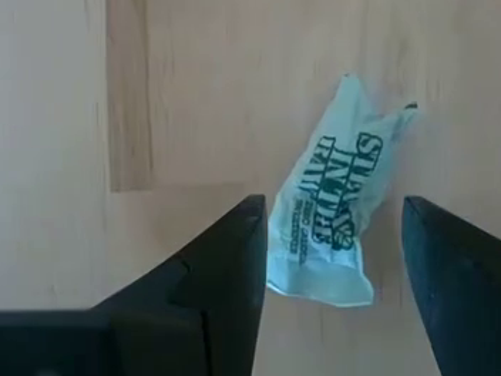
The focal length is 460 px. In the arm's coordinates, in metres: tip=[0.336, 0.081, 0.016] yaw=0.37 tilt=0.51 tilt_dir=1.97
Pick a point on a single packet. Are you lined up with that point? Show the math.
Single packet: pixel (326, 210)
Where the gripper would land: (336, 216)
Gap right in the picture ≈ -0.002 m
Gap up in the picture ≈ 0.002 m
Picture right, in the arm's axes = (cos(yaw), sin(yaw)) = (cos(0.37), sin(0.37)) = (0.932, 0.362)
Picture up, in the arm's axes = (-sin(yaw), cos(yaw)) = (-0.362, 0.932)
Move = gap right * picture right + gap up * picture up = -0.002 * (0.932, 0.362) + 0.002 * (-0.362, 0.932) = (-0.003, 0.001) m
New position = tip + move = (0.336, 0.081) + (-0.003, 0.001) = (0.333, 0.082) m
Distance to move = sqrt((-0.003)^2 + 0.001^2) = 0.003 m
Lined up (within 0.02 m)? 0.003 < 0.02, so yes
